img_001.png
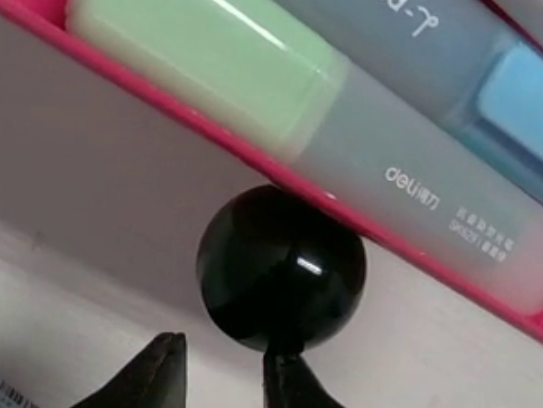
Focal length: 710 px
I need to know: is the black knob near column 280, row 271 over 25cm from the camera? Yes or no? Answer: no
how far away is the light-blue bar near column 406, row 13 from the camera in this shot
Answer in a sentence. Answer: The depth is 13.4cm.
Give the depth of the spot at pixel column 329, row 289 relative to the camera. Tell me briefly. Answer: Around 13.6cm.
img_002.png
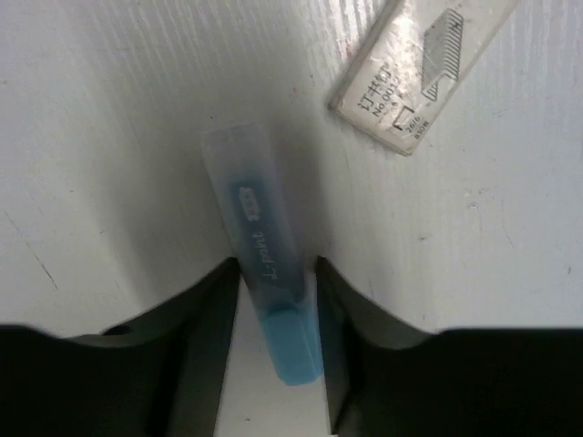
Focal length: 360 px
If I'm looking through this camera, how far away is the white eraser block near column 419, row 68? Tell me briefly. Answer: Maybe 10.3cm.
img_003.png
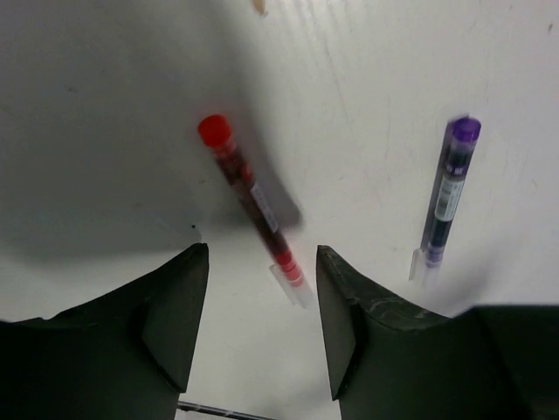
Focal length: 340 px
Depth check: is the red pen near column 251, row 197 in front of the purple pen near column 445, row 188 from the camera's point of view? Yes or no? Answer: yes
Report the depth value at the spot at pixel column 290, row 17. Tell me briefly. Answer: Maybe 9.1cm.
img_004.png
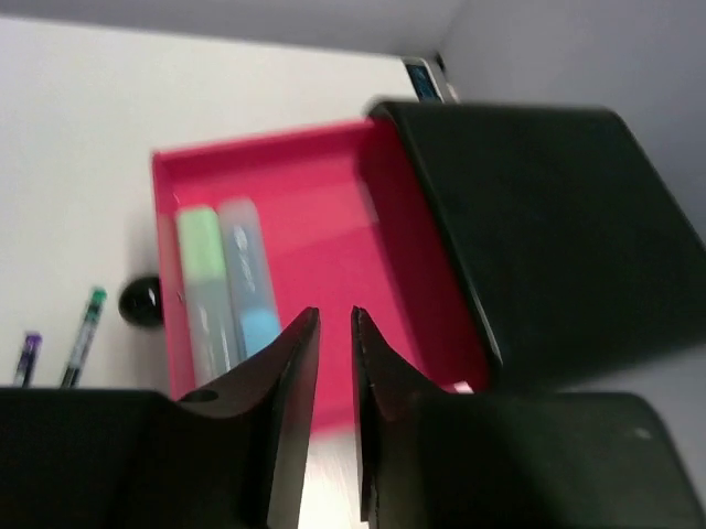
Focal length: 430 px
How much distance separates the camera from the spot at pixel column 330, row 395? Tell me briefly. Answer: Roughly 22.2cm from the viewpoint.
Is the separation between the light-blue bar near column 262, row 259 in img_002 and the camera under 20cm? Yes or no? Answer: yes
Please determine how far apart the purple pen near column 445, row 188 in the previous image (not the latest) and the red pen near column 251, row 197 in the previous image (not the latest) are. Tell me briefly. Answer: Roughly 9.4cm in a straight line.
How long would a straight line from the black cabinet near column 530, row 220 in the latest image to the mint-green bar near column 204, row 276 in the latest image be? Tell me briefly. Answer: roughly 17.9cm
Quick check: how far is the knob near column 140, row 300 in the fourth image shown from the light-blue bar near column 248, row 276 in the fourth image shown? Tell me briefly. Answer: Approximately 5.5cm.
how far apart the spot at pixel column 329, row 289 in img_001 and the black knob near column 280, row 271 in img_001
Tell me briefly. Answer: About 1.0cm, straight-line.
